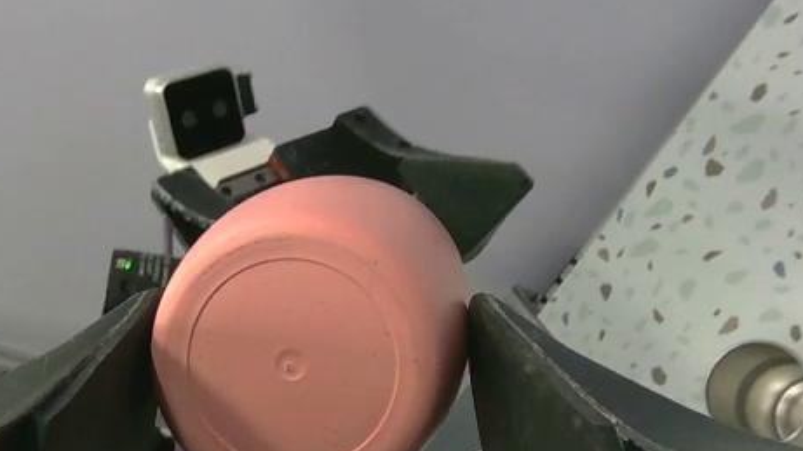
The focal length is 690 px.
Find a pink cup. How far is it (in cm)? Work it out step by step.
Pixel: (307, 343)
Edges: (154, 342), (464, 342)
Apparent size = 464 - 154 = 310 px
Physical size ≈ 5.6 cm
Depth = focal length * physical size / apparent size = 690 * 5.6 / 310 = 12.5 cm
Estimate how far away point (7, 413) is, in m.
0.082
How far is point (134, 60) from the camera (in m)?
0.616
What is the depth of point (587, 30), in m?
0.694
